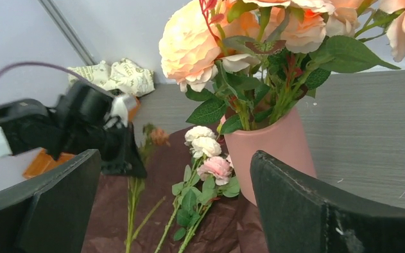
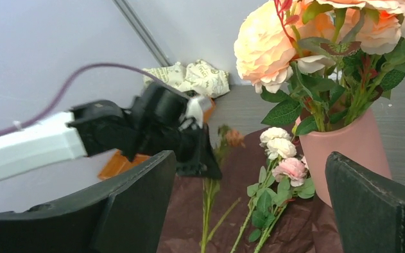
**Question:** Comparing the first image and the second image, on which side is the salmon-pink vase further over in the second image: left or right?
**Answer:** right

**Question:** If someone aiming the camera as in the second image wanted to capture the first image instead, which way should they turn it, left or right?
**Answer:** right

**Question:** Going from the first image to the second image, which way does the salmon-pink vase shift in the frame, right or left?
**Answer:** right

